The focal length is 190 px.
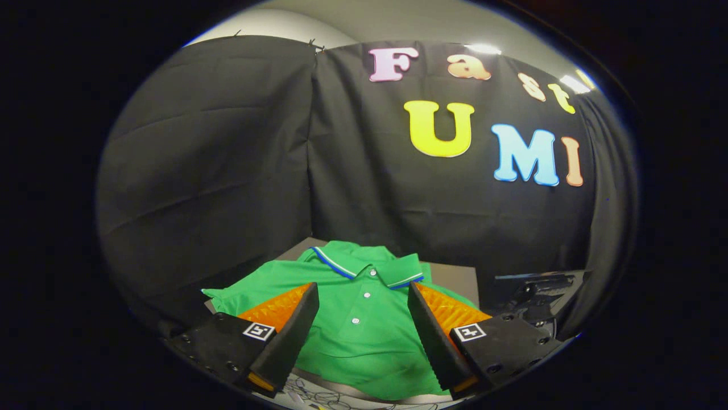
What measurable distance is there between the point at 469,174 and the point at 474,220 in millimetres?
230

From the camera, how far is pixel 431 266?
0.985 feet

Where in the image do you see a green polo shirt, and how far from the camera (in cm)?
(358, 318), 19.0 cm

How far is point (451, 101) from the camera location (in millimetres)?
662

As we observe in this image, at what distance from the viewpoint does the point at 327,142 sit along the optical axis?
2.539ft

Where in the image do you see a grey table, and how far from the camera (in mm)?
[455, 279], 260 mm

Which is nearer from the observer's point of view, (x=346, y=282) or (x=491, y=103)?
(x=346, y=282)

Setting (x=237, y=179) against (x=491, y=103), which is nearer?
(x=237, y=179)

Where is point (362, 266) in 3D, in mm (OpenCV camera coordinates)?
(-9, 92, 270)

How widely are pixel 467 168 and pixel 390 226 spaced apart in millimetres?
463

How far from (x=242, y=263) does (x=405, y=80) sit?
3.839 feet

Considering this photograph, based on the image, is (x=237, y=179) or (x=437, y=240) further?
(x=437, y=240)

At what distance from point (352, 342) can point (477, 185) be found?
0.793 m

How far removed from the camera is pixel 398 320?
0.186 metres

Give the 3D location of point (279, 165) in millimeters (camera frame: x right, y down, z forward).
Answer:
(-356, -215, 666)

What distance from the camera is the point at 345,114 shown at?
747 millimetres

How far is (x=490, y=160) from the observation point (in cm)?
66.4

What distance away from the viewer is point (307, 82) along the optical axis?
68.0 centimetres

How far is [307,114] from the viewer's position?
29.01 inches
